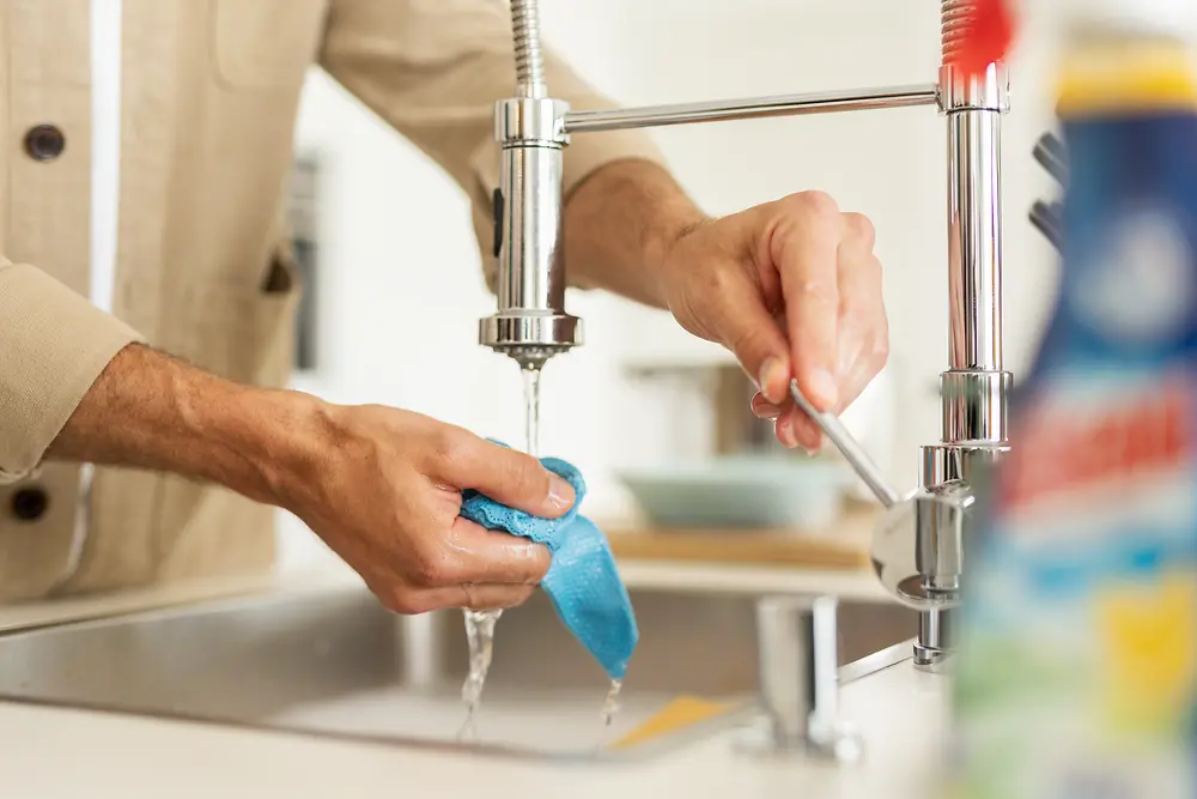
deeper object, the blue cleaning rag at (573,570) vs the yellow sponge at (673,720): The yellow sponge.
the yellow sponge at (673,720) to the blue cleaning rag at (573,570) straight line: 21.2 cm.
